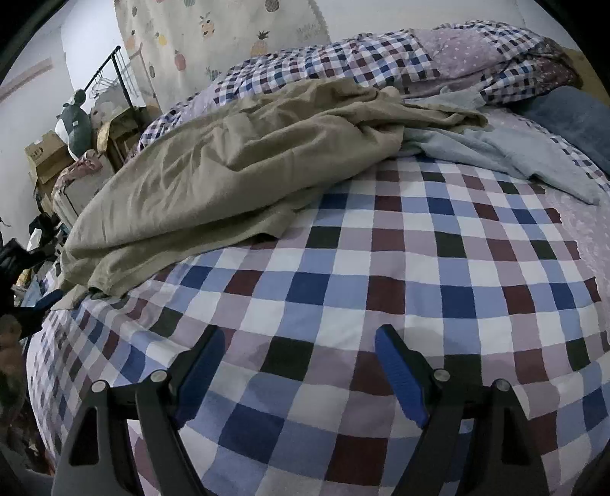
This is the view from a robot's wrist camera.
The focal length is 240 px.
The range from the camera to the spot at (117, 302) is 18.9 centimeters.
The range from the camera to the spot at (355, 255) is 15.6 centimeters.
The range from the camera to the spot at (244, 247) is 19.1 centimeters.
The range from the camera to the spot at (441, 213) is 16.7 centimeters.
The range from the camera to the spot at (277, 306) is 14.1 centimeters.
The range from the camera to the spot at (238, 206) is 17.5 centimeters.
